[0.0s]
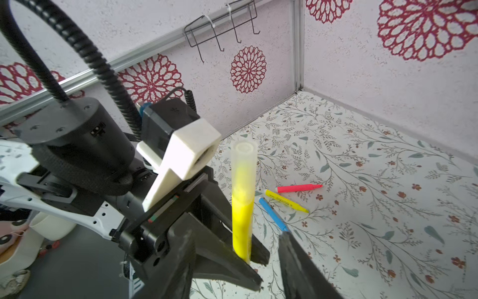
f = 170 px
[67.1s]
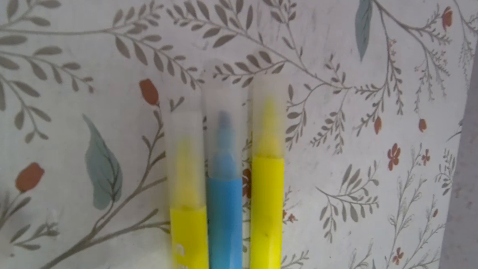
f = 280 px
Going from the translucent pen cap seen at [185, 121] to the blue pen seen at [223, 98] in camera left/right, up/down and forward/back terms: 17 millimetres right, 10 millimetres up and 5 millimetres forward.
